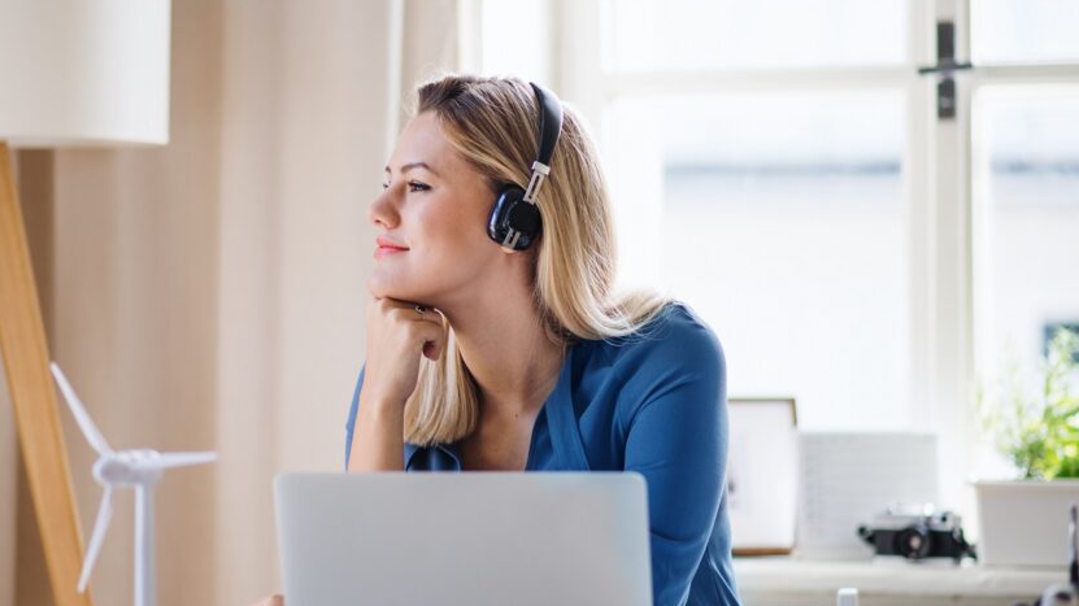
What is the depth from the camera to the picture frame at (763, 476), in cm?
512.2
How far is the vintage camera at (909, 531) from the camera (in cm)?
504.5
